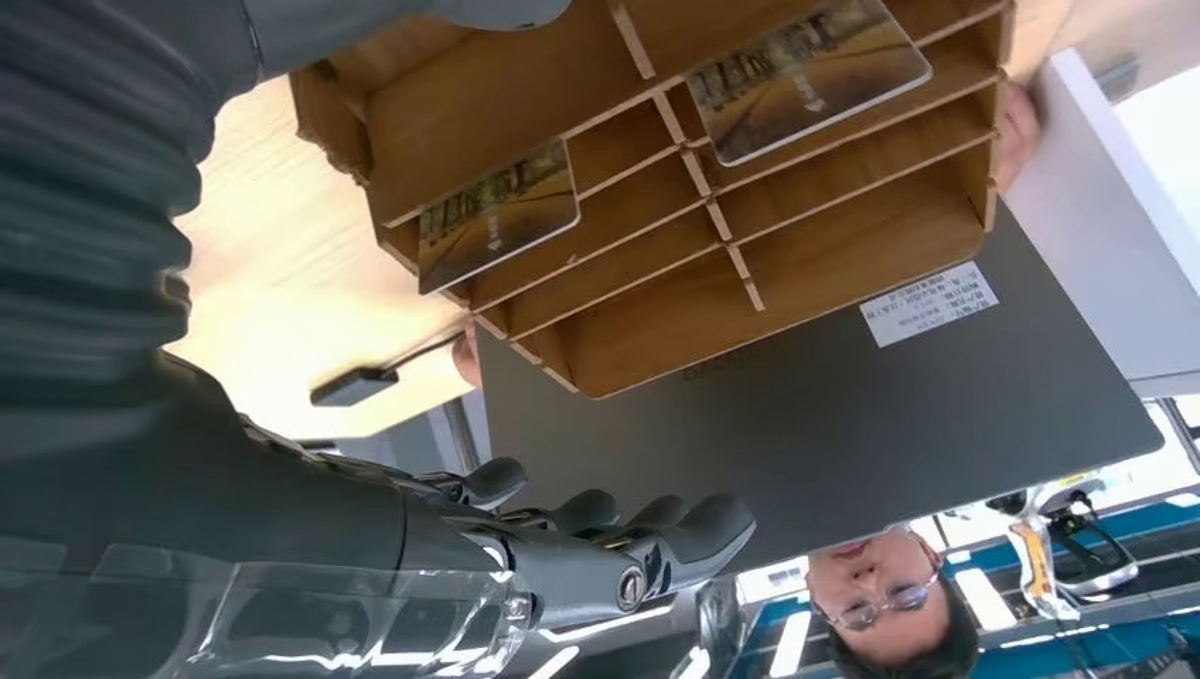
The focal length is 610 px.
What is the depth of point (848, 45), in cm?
16.6
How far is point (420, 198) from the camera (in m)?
0.209
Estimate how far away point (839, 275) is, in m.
0.282
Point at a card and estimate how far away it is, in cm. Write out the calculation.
Pixel: (514, 208)
Edges: (418, 256), (572, 179)
Span in the image = sqrt((572 - 418)^2 + (256 - 179)^2) = 172 px
Actual span: about 5.6 cm
Depth = focal length * actual span / span in the image = 610 * 5.6 / 172 = 19.9 cm
